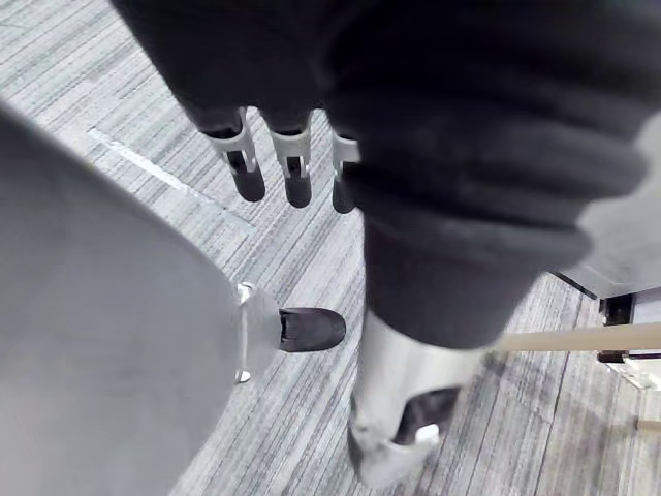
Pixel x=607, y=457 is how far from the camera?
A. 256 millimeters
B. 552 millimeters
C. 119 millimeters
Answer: B.
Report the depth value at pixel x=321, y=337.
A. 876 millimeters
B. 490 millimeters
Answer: B.
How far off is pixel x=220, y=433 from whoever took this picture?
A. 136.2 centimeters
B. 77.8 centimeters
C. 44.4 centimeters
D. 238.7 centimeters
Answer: C.
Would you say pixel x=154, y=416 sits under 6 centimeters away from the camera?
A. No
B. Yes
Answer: A.
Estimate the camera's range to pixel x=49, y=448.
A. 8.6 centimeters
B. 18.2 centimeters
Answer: A.
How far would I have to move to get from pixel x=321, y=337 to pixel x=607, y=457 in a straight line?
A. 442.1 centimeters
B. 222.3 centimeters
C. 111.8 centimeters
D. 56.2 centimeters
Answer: D.
